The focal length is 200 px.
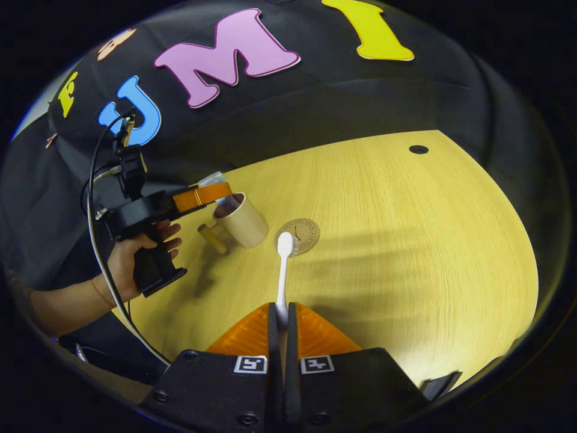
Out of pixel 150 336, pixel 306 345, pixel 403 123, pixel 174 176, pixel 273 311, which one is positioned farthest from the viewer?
pixel 174 176

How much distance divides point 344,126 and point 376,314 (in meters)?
0.565

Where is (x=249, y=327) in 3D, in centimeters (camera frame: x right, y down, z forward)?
(-2.2, 7.5, 9.6)

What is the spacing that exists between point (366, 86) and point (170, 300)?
802 mm

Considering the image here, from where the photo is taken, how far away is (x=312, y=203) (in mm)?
419

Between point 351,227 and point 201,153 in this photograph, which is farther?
point 201,153

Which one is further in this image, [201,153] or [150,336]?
[201,153]

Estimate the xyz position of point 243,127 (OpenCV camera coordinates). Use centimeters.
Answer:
(-14.0, -32.5, 55.1)

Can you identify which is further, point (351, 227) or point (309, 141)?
point (309, 141)

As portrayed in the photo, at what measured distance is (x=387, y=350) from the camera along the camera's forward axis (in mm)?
153

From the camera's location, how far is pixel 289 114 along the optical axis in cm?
50.7

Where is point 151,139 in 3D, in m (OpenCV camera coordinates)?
(-0.510, -0.342, 0.543)

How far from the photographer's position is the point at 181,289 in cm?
36.8

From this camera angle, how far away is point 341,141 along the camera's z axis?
57.9 cm

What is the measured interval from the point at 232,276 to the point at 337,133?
0.551 meters

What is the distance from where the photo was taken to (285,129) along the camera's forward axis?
21.97 inches

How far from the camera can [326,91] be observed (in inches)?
16.80

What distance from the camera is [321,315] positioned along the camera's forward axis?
23.0cm

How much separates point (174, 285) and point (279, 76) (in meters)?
0.675

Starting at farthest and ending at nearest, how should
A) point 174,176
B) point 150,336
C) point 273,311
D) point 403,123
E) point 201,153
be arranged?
point 174,176
point 201,153
point 403,123
point 150,336
point 273,311

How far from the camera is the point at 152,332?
288 mm

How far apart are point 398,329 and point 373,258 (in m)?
0.127

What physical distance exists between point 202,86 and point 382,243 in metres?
0.630
